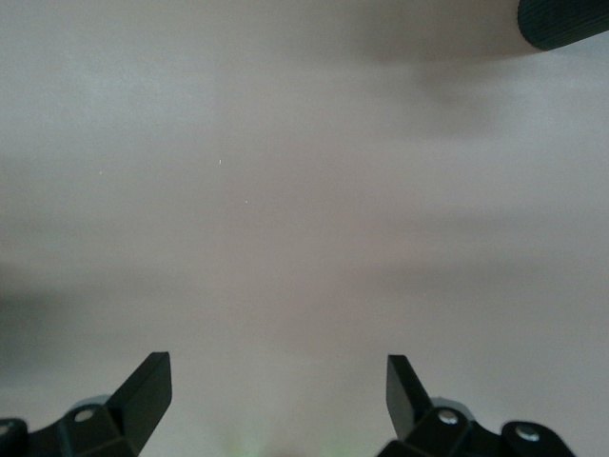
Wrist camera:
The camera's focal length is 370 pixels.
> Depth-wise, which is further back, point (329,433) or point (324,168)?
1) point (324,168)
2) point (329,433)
2
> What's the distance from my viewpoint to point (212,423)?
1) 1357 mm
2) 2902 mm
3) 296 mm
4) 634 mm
4
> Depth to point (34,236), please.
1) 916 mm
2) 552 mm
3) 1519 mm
2
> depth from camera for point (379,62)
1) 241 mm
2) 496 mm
2
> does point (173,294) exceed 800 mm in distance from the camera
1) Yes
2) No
2
